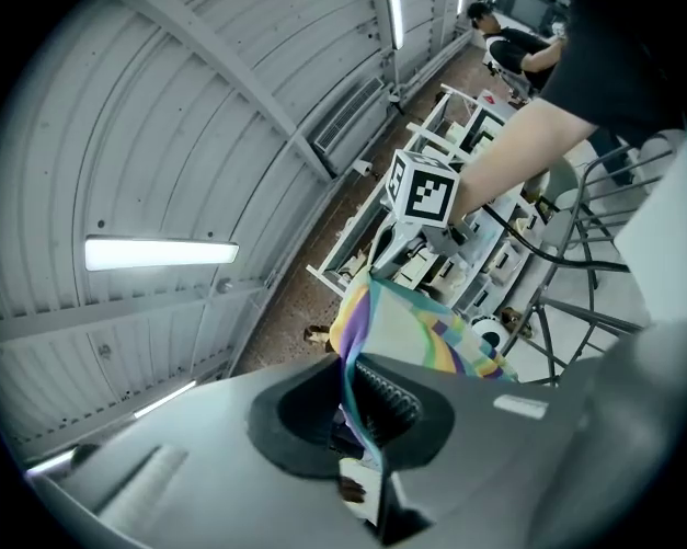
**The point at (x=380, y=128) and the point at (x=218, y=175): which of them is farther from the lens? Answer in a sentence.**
The point at (x=380, y=128) is more distant.

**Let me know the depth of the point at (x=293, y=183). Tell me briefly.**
1.92 metres or so.

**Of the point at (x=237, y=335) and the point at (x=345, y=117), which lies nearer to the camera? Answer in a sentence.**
The point at (x=345, y=117) sits closer.

